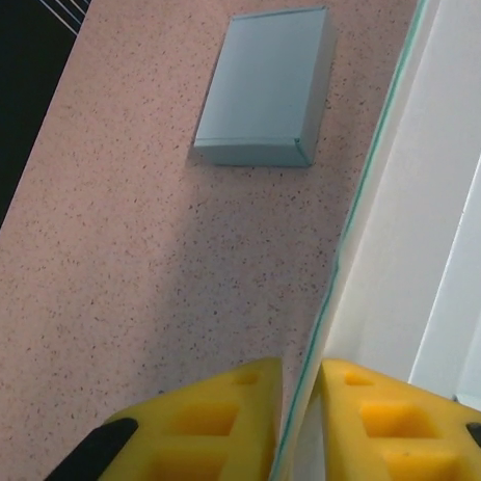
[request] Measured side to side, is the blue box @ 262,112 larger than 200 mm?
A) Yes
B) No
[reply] B) No
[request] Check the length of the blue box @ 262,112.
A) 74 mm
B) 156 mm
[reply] B) 156 mm
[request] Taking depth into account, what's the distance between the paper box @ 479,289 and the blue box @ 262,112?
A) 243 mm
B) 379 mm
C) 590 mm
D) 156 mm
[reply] A) 243 mm
